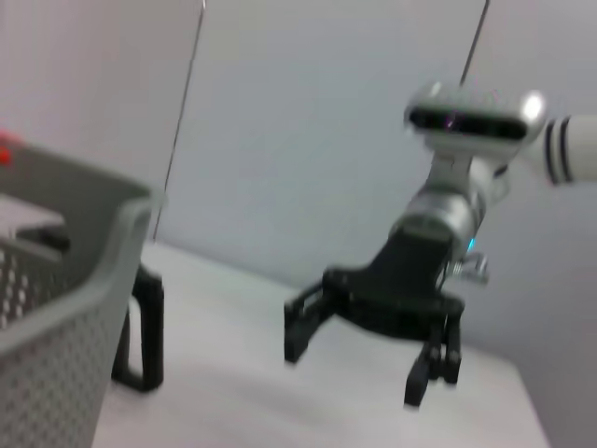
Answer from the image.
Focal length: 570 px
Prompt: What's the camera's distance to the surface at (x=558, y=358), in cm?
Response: 81.4 cm

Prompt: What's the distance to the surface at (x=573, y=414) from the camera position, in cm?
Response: 82.4 cm

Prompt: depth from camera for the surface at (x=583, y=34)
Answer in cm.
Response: 73.7 cm

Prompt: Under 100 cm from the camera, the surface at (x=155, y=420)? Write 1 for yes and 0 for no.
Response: 1

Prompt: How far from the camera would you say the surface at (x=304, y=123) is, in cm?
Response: 82.7 cm

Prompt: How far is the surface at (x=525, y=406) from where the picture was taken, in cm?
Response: 64.6 cm

